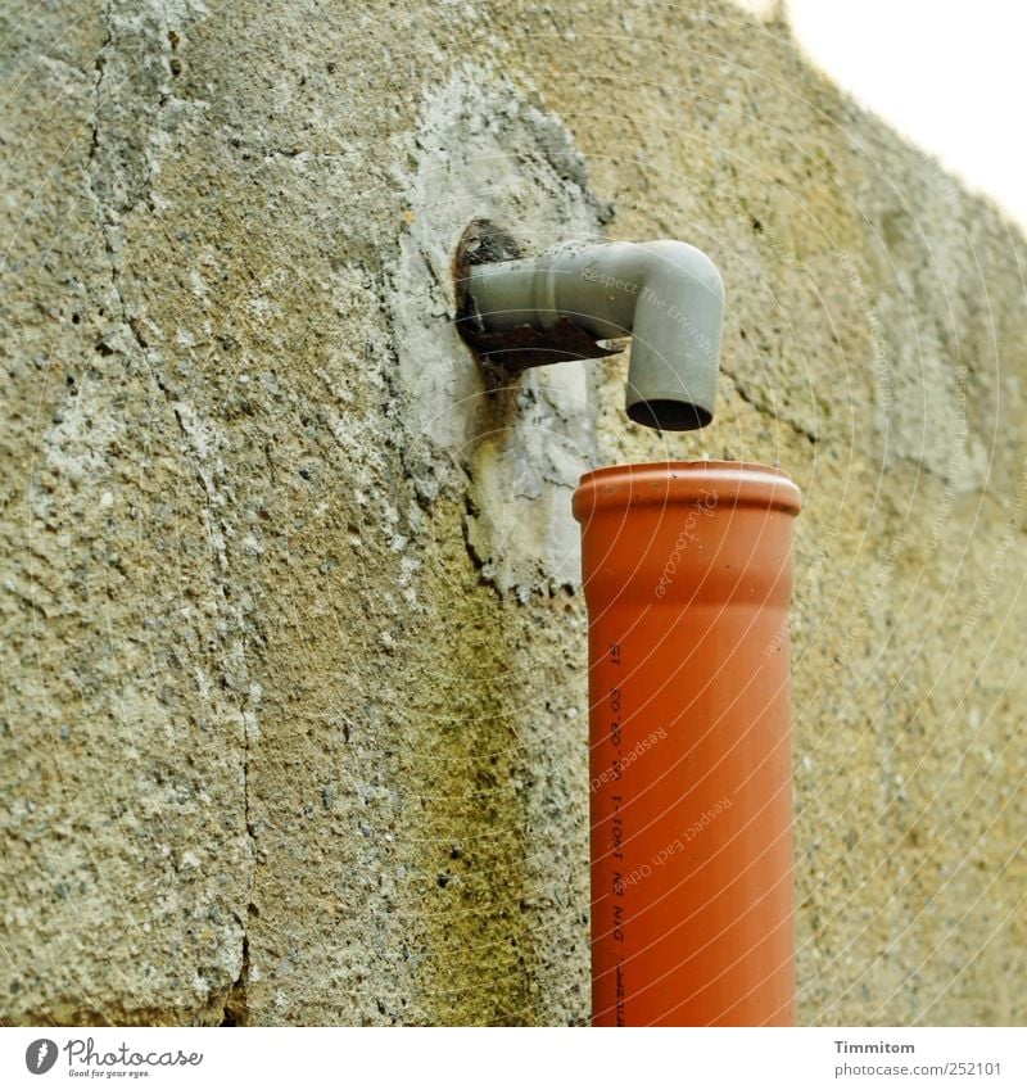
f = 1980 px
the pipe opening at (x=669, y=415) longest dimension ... 0.048 meters
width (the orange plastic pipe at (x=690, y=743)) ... 0.108 meters
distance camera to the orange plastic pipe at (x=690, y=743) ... 1.078 meters
